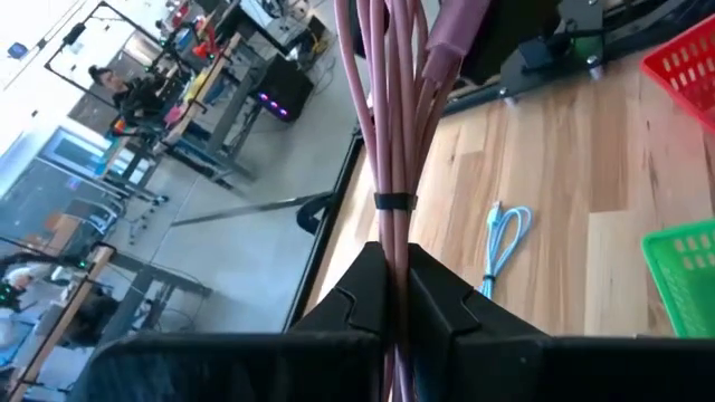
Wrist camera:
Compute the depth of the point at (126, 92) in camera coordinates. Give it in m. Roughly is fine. approx. 3.93 meters
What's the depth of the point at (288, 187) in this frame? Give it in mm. approx. 3347 millimeters
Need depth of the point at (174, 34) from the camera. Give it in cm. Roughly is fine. approx. 409 centimeters
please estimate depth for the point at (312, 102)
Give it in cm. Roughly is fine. approx. 417 centimeters
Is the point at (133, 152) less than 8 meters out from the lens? yes
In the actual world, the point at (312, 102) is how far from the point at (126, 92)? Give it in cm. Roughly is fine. approx. 202 centimeters
